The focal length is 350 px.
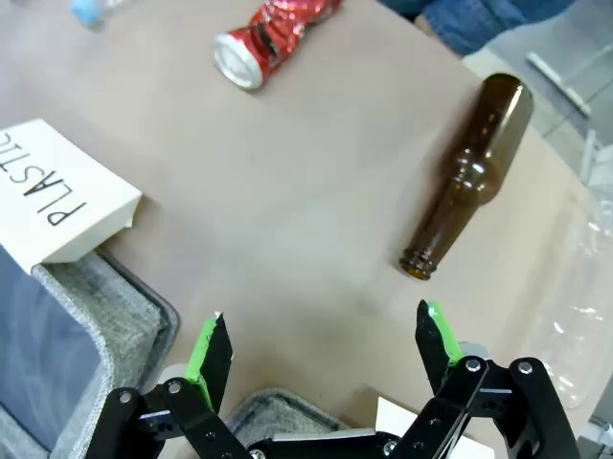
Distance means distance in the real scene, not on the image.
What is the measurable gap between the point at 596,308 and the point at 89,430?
456 mm

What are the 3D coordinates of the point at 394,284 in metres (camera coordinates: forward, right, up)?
(0.260, 0.067, -0.037)

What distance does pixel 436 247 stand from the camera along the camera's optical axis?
9.09 inches

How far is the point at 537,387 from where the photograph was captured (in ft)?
0.258

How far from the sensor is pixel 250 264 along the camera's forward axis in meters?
0.250

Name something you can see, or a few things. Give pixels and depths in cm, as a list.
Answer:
- red can [273,33]: 22.9 cm

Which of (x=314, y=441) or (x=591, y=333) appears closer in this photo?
(x=314, y=441)

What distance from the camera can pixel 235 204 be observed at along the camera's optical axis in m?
0.253

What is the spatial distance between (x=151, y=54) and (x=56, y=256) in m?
0.200

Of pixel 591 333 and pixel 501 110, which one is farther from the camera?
pixel 591 333

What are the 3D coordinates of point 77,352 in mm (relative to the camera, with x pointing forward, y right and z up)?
(222, -179, -91)

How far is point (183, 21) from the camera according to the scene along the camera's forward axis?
26.3cm

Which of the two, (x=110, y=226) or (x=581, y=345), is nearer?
(x=110, y=226)

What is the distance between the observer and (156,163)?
249 mm

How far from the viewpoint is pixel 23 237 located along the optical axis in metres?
0.141

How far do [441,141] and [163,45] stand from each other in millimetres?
258

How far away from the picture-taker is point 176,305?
9.47 inches

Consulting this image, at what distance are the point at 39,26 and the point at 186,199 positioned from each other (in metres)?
0.284
